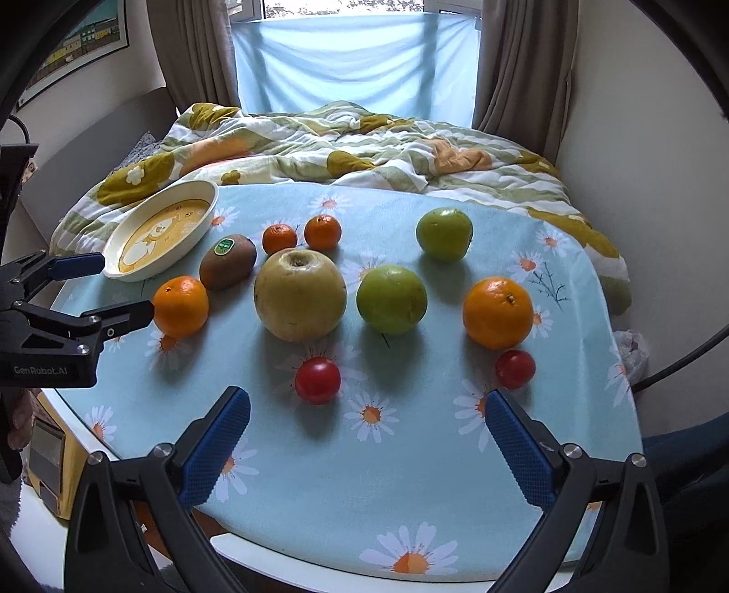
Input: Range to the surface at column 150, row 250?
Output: 11.5 inches, roughly.
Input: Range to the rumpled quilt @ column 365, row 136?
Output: 36.4 inches, roughly.
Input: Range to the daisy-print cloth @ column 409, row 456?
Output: 6.7 inches, roughly.
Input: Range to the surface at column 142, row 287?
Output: 10.4 inches, roughly.
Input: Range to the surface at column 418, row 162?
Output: 27.1 inches, roughly.
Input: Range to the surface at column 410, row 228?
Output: 11.9 inches, roughly.
